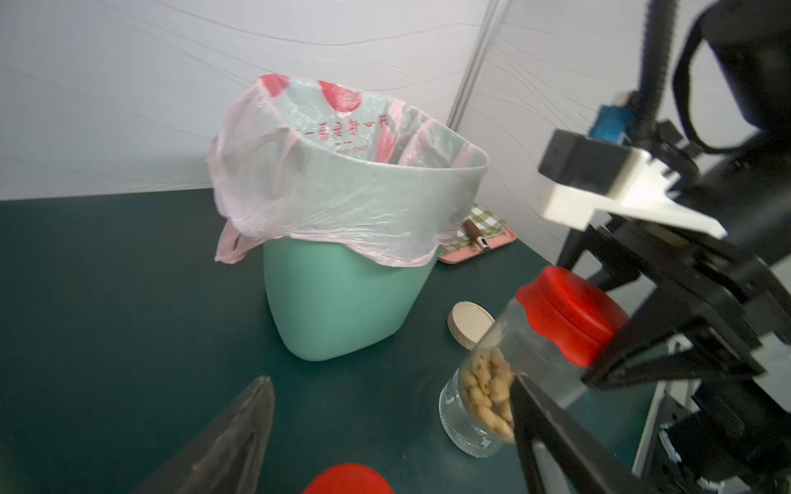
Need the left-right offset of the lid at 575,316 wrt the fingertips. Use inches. From here, 4.6 inches right.
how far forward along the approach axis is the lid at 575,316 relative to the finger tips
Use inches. About 2.9 inches.
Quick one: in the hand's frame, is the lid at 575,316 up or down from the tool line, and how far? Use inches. It's 1.3 inches down.
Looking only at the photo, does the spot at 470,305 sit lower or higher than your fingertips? In the photo, the spot at 470,305 appears higher than the fingertips.
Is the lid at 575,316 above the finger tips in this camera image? Yes.
